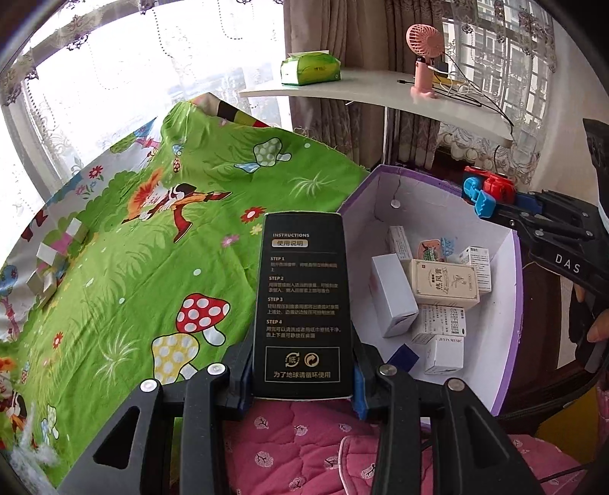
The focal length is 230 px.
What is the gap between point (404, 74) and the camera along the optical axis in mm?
631

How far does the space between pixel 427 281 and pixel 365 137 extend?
112.1 centimetres

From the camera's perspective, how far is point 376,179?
0.338 meters

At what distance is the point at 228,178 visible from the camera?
13.90 inches

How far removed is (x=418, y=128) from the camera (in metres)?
1.110

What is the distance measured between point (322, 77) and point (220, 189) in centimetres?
39.7

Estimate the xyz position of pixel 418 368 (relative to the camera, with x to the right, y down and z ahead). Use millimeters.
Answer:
(149, 133, 249)

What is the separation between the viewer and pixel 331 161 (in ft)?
1.155

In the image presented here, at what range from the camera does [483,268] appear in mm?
272

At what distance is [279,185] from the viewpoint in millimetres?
328

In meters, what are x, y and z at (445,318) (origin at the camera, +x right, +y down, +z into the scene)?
(0.182, 0.070, 0.248)

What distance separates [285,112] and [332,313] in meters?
1.008

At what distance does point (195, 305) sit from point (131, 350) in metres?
0.100

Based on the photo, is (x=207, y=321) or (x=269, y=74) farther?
(x=269, y=74)

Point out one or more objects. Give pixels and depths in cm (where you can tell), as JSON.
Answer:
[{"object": "purple-rimmed white storage box", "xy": [511, 304]}, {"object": "tall black box", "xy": [302, 304], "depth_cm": 9.1}, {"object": "green cartoon sheet", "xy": [152, 248], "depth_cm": 29.9}, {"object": "pink quilt", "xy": [304, 449], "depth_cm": 17.1}]

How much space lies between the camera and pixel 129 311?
23.3cm

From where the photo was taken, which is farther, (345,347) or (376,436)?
(376,436)
